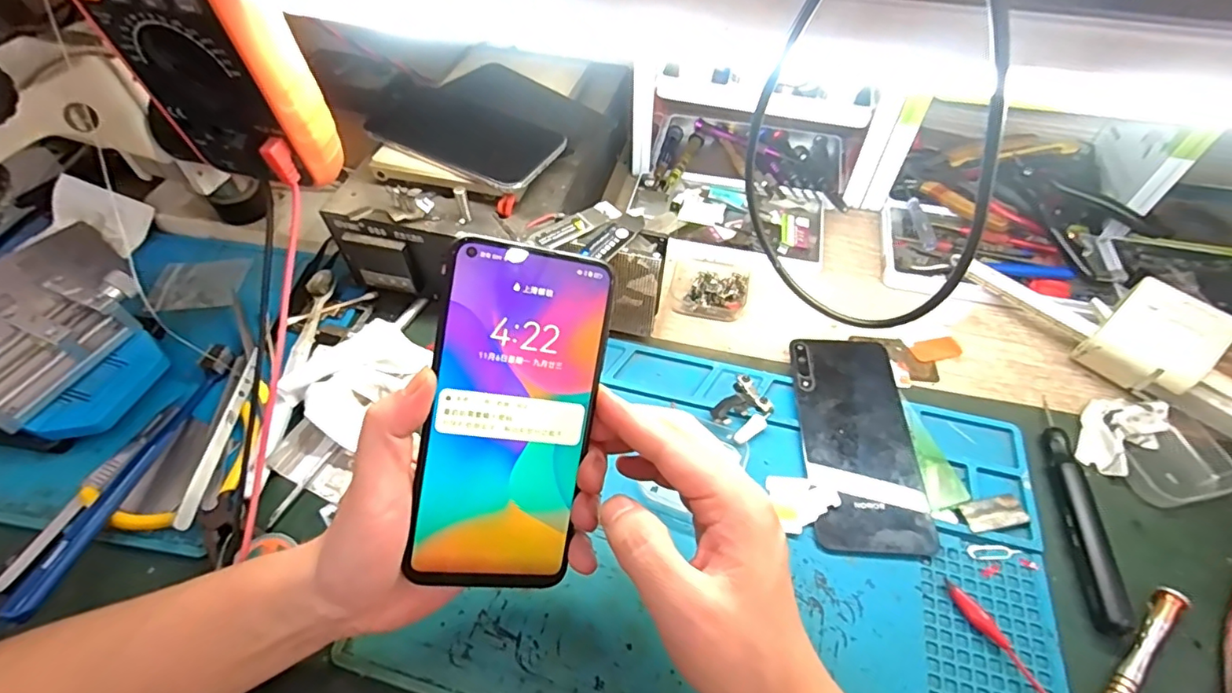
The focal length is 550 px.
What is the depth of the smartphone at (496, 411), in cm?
25.1
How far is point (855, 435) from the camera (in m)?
0.370
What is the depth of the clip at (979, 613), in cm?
30.5
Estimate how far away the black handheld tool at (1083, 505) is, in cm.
34.3
